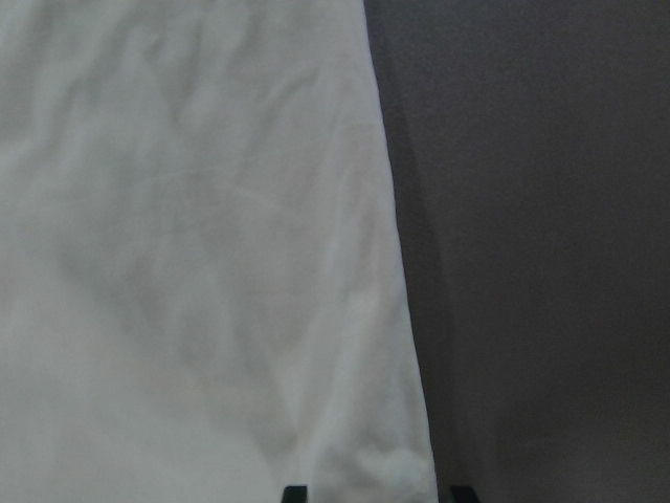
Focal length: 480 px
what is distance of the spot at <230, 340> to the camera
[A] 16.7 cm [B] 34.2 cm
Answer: A
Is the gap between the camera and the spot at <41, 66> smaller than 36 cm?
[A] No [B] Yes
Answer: B
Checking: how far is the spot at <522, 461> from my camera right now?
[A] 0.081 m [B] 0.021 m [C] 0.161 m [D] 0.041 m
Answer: C
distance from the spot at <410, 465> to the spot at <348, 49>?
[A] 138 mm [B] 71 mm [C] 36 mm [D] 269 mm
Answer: A
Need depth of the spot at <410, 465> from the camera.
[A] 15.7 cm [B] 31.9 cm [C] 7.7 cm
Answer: A
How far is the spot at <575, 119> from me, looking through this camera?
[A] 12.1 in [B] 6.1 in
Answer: B
